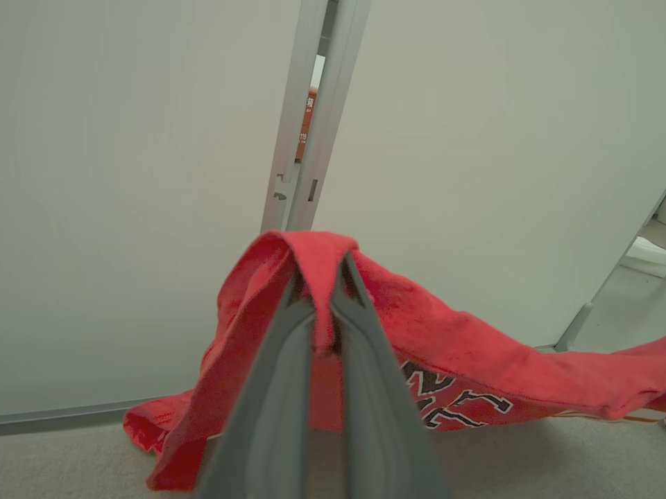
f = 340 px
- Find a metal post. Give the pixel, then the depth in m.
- x=315, y=118, 0.440 metres
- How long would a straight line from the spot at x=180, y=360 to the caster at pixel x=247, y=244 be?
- No caster in view, so I can't say.
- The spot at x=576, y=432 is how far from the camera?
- The spot at x=576, y=432 sits about 0.391 metres away.
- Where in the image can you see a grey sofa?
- This photo doesn't show any grey sofa.
